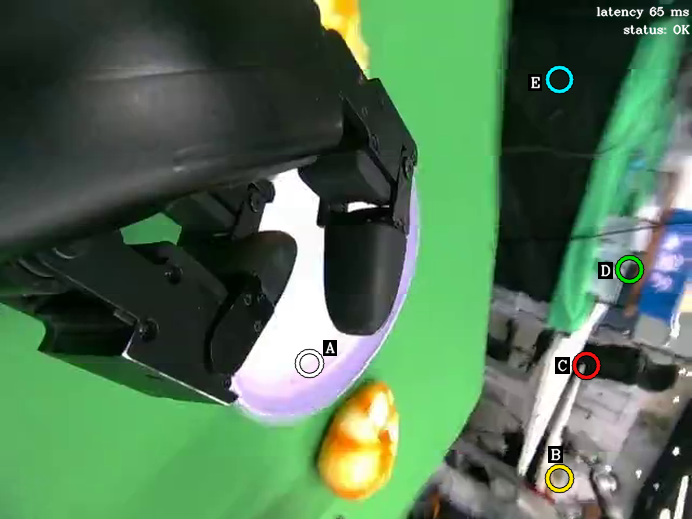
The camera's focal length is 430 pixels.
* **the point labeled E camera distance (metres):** 0.73
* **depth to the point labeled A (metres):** 0.33
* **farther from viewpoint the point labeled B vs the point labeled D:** point labeled B
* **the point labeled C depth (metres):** 2.68
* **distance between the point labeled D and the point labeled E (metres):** 0.48
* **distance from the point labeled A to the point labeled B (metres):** 2.80
